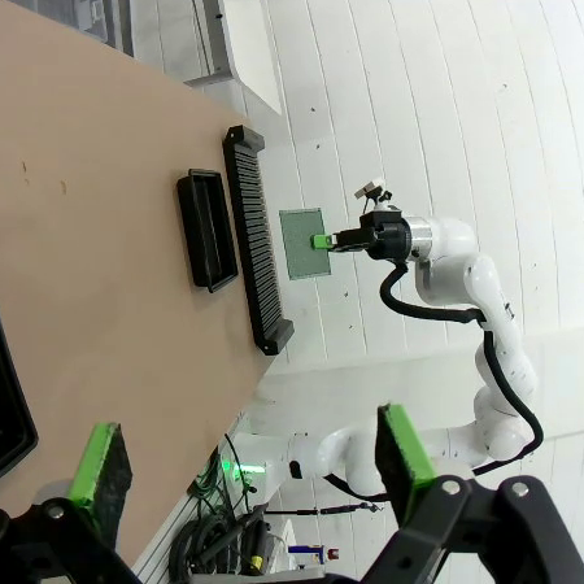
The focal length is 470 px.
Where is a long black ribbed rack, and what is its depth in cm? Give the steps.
Position in the image: (273, 330)
Edge pixels: (240, 126), (276, 354)
Size in the image = sqrt((276 - 240)**2 + (354 - 126)**2) = 231 px
Actual size ~ 47.4 cm
Distance from the camera = focal length * actual size / size in the image = 470 * 47.4 / 231 = 96.4 cm
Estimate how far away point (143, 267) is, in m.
0.564
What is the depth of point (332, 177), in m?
2.053
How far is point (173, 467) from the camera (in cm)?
56.2
